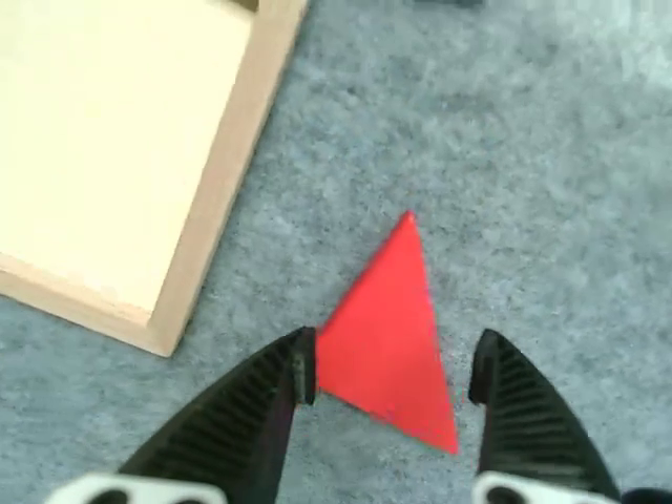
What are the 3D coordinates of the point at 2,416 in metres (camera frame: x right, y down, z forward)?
(-0.132, 0.063, 0.181)

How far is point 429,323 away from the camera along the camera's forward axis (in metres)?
0.149

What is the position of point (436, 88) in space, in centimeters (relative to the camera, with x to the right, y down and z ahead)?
(2.4, -4.4, 12.9)

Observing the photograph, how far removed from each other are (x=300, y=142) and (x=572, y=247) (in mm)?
89

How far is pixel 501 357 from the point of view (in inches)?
4.41

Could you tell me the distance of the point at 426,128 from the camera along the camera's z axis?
133mm

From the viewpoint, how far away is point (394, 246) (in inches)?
5.53

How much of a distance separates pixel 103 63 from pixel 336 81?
0.202ft

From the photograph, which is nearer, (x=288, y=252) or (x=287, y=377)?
(x=287, y=377)

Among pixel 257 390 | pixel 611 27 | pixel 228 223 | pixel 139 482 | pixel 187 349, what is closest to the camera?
pixel 139 482

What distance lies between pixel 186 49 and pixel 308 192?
0.049 metres

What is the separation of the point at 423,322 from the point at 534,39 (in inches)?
3.36

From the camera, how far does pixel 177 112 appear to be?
13.0 cm

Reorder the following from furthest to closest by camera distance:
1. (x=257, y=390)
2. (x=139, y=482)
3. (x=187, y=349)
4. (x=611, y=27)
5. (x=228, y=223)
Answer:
(x=187, y=349)
(x=228, y=223)
(x=611, y=27)
(x=257, y=390)
(x=139, y=482)

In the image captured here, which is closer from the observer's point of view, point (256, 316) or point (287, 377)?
point (287, 377)

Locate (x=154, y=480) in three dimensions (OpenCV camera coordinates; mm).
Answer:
(-30, 36, 74)

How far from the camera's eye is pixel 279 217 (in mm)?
145

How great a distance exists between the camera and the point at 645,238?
0.478 feet

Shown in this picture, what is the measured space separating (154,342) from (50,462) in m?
0.087

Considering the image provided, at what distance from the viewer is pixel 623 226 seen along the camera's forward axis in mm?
144

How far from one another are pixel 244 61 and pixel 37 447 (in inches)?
6.78

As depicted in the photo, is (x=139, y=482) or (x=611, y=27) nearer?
(x=139, y=482)

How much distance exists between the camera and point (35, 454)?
18.8cm
